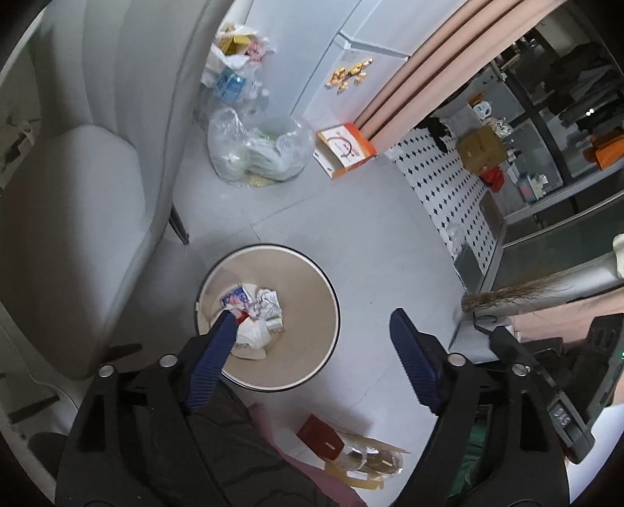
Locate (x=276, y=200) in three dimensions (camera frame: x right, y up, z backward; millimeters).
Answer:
(-135, 190, -900)

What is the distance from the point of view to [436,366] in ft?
0.251

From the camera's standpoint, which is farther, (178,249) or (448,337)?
(448,337)

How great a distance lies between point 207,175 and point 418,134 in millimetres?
1603

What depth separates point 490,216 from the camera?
1.847 m

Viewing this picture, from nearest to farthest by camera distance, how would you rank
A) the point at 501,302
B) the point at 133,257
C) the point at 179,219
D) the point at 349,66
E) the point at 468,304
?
the point at 133,257, the point at 179,219, the point at 349,66, the point at 501,302, the point at 468,304

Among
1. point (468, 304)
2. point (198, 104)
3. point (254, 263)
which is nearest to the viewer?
point (254, 263)

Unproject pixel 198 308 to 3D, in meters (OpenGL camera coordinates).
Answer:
(-0.166, -0.086, -0.317)

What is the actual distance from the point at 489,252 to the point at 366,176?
1353 mm

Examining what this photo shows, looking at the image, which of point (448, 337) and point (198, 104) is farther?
point (448, 337)

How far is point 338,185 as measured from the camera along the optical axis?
3.460ft

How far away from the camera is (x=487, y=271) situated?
4.933 feet

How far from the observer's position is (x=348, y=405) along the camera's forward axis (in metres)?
0.783

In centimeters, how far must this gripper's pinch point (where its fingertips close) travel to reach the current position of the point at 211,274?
25.7

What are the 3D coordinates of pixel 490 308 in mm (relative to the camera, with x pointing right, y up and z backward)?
(987, -323, -1031)

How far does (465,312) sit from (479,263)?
478 mm

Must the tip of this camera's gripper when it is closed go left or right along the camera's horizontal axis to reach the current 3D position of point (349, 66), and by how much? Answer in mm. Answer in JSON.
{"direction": "right", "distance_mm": 121}

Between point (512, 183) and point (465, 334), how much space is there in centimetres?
193.3

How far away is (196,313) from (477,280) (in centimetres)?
170.9

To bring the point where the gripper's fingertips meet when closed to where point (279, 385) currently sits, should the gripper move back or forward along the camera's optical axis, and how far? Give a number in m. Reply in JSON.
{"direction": "forward", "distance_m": 0.203}

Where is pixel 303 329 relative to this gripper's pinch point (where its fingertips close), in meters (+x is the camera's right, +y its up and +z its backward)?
(-0.018, -0.140, -0.380)

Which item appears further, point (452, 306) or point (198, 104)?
point (452, 306)

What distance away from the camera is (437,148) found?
1.696 meters

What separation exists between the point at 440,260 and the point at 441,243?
0.117 m

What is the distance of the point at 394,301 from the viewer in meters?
1.010

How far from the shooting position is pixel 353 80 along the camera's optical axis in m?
0.699

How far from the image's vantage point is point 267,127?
2.413 ft
